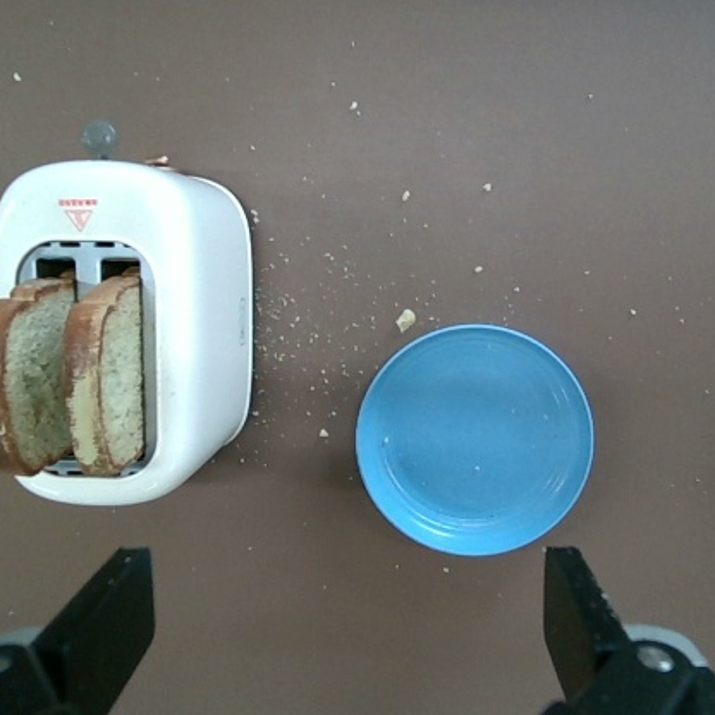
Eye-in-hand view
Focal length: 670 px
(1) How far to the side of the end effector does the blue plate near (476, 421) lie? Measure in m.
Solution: Lining my fingers up with the blue plate takes a sideways move of 0.082 m to the right.
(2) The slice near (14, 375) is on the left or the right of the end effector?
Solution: Relative to the gripper, the slice near (14, 375) is on the left.
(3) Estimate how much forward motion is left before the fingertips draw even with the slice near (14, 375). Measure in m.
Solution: Moving straight along its axis, the tool tip reaches the level of the slice near (14, 375) after 0.191 m.
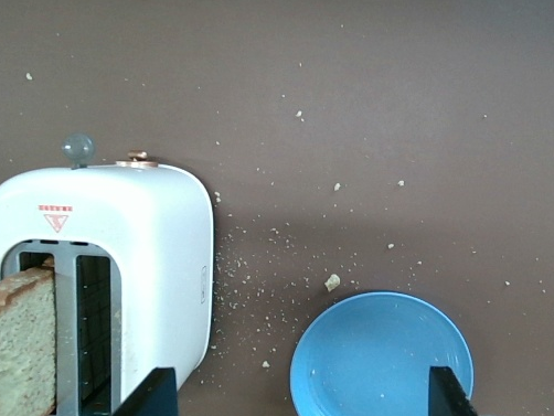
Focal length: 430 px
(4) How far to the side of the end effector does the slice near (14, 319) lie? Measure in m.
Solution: Lining my fingers up with the slice near (14, 319) takes a sideways move of 0.195 m to the left.
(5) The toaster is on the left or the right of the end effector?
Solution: Relative to the gripper, the toaster is on the left.
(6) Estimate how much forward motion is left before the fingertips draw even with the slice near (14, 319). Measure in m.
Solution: Moving straight along its axis, the tool tip reaches the level of the slice near (14, 319) after 0.109 m.
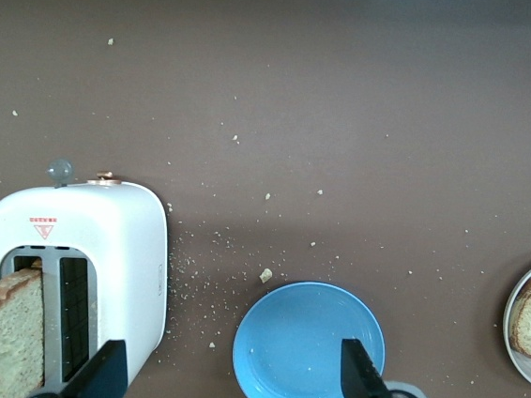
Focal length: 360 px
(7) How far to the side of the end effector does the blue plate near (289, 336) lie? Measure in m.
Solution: Lining my fingers up with the blue plate takes a sideways move of 0.051 m to the right.
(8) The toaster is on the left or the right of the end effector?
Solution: Relative to the gripper, the toaster is on the left.
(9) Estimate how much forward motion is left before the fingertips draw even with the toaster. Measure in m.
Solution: Moving straight along its axis, the tool tip reaches the level of the toaster after 0.156 m.
